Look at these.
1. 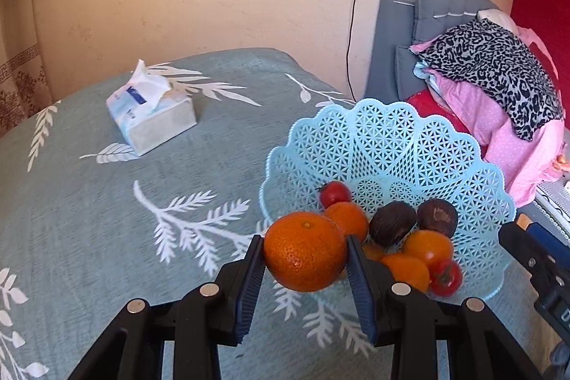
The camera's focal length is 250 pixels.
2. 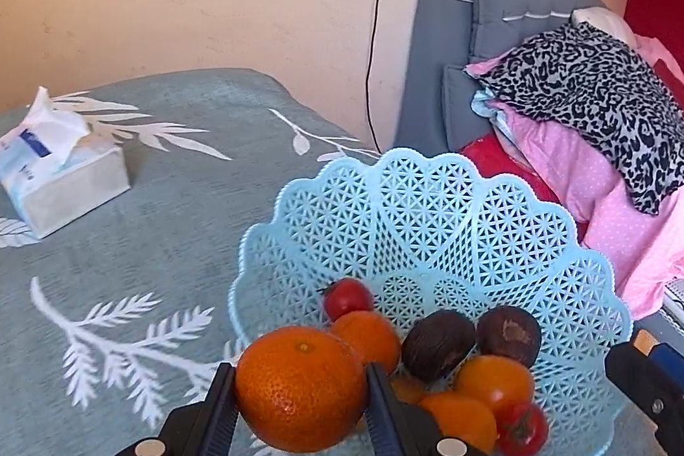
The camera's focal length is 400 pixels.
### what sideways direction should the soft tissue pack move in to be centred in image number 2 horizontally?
right

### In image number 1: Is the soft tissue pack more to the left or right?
left

